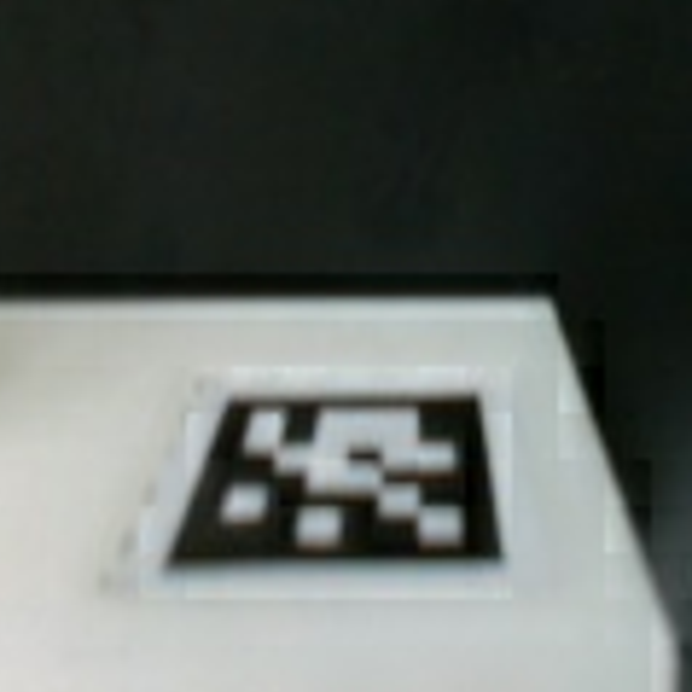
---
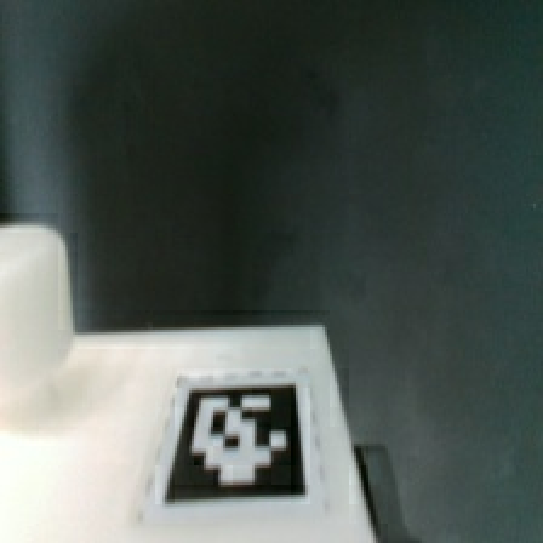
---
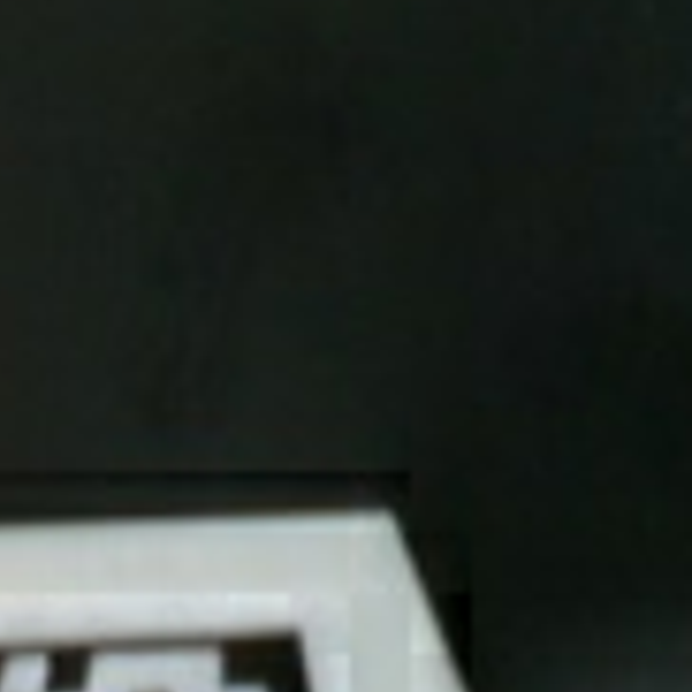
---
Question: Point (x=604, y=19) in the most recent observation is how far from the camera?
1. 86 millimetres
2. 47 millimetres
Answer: 1

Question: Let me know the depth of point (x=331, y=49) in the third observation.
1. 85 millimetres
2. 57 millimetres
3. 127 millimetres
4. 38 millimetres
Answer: 1

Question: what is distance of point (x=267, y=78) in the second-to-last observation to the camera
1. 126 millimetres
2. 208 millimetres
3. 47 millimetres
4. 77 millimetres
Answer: 1

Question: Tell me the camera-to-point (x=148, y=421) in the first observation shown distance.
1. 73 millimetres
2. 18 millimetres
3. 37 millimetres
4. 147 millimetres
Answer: 1

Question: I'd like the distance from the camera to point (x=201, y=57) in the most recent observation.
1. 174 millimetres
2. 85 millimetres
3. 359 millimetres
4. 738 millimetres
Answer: 2

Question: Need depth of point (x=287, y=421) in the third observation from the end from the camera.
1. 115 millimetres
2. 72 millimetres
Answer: 2

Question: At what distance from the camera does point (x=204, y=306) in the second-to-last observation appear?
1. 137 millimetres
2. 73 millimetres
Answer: 1

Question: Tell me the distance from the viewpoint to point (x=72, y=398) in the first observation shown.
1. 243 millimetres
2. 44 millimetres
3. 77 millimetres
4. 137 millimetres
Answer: 3

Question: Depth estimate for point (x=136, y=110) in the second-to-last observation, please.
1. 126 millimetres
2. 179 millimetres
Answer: 1

